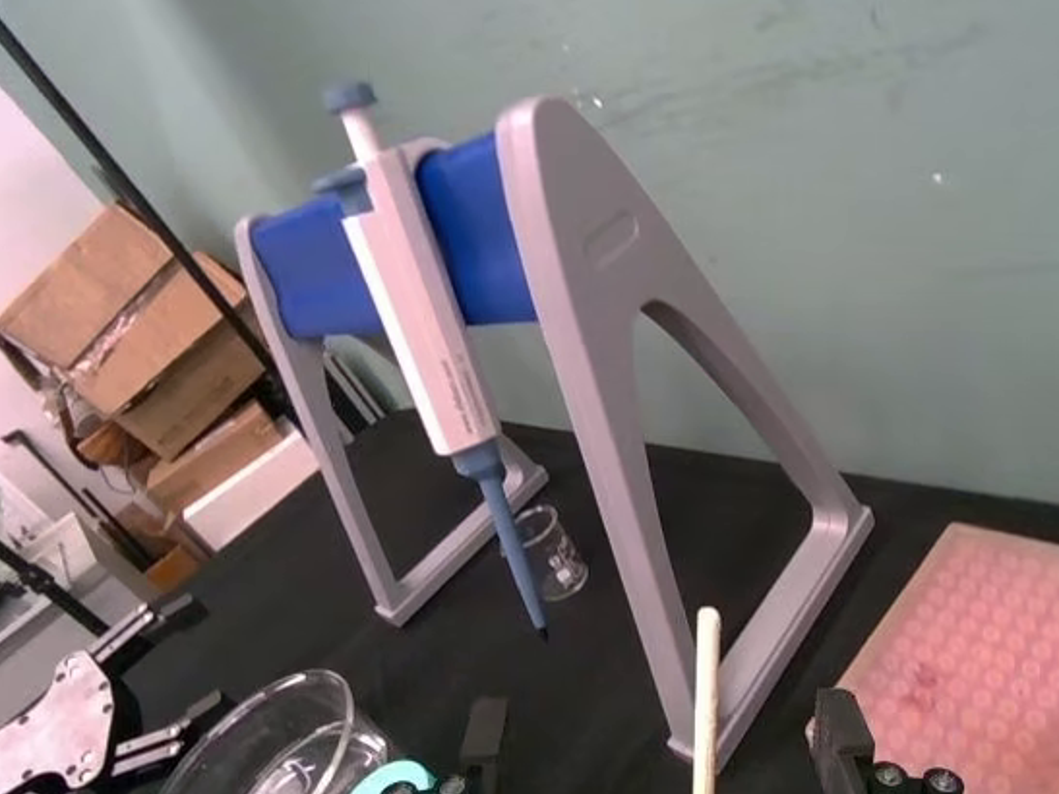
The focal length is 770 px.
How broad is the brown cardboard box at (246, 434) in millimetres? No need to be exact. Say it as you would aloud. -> One hundred six millimetres.
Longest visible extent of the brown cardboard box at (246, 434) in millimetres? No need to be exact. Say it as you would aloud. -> Two hundred ninety-one millimetres.
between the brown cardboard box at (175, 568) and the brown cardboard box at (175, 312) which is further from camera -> The brown cardboard box at (175, 568).
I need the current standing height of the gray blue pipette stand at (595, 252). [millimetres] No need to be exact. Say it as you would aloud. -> Two hundred sixty-seven millimetres.
